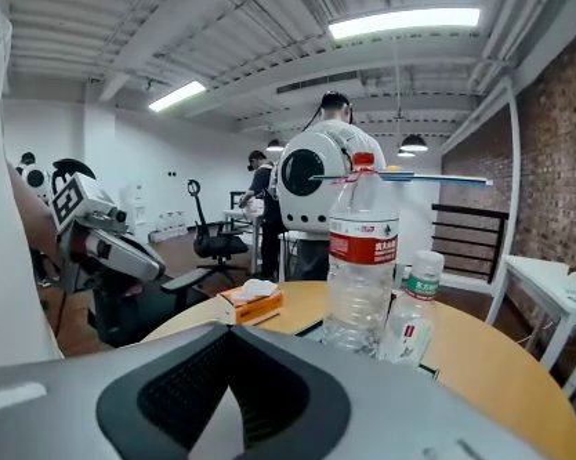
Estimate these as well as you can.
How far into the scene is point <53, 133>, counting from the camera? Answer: 1.70m
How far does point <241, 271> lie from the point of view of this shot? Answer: 2.56m
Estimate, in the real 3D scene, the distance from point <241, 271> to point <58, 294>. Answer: 2.16m
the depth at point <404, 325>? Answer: 0.27m
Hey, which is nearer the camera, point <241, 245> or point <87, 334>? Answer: point <87, 334>
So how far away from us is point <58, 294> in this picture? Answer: 1.28m
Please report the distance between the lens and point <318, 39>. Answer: 2.29m
